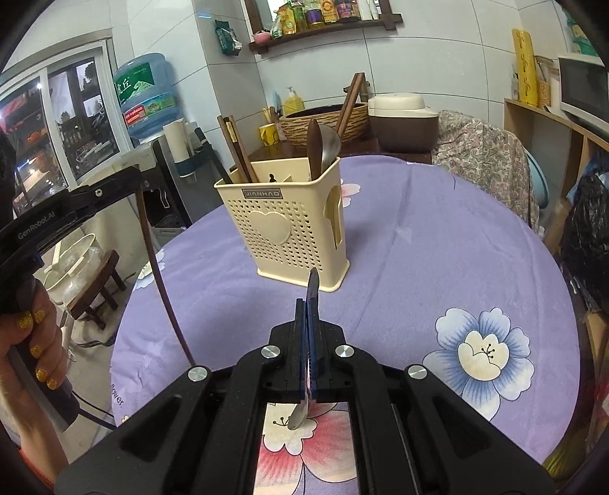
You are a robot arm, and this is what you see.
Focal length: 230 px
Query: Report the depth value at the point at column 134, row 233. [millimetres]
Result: 955mm.
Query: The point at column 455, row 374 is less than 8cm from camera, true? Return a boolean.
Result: False
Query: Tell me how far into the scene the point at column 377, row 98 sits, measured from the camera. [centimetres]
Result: 59.0cm.
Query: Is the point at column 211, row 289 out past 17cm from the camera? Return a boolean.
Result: True
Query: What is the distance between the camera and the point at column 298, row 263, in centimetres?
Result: 29.2cm.
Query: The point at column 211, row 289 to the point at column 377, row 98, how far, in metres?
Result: 0.684m.
